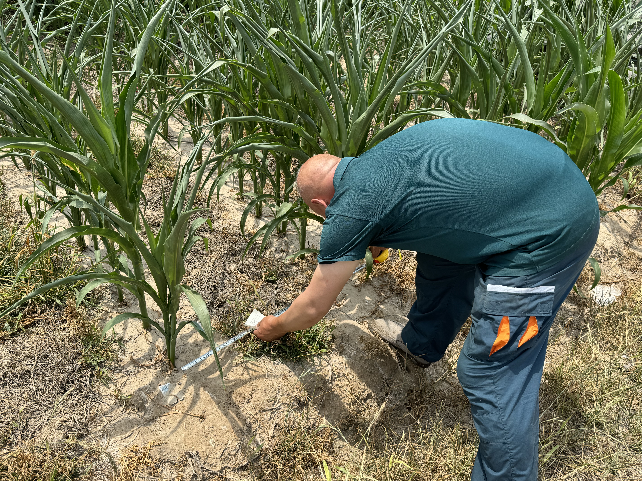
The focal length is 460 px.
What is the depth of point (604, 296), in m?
2.260
